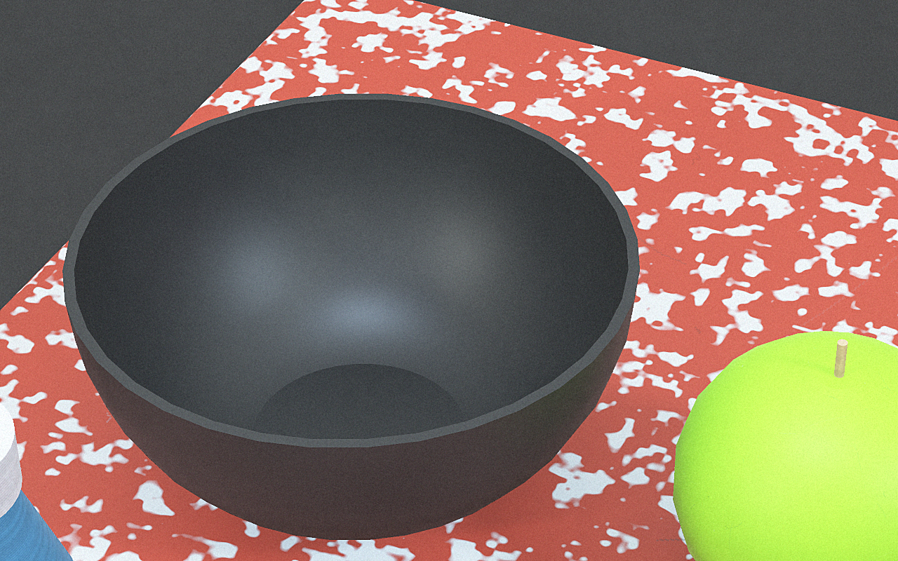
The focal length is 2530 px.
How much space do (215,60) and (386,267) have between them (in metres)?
1.852

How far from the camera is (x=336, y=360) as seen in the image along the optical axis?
2.382ft

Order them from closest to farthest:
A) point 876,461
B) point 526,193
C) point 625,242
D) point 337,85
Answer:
point 876,461 → point 625,242 → point 526,193 → point 337,85

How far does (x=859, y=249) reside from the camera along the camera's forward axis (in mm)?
772

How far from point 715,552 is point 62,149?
188.3 centimetres

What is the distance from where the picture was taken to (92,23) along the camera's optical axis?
8.590ft

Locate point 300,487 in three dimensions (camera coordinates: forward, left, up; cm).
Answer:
(61.6, 3.6, -5.1)

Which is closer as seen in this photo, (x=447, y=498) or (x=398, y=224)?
(x=447, y=498)

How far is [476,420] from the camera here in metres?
0.612

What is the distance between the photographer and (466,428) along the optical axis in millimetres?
609

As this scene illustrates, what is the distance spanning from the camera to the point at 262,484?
2.029ft

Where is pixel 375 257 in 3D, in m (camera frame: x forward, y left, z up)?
(0.735, 0.021, 0.007)

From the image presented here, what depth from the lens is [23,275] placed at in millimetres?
2287

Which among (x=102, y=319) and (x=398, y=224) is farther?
(x=398, y=224)

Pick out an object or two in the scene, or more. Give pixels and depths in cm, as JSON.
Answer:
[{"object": "bowl", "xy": [352, 308], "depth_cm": 73.4}]

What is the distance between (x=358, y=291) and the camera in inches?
28.94

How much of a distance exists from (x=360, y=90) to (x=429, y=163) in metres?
0.122
